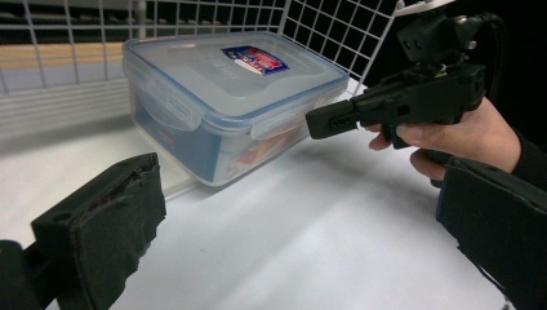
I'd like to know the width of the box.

7.3 in

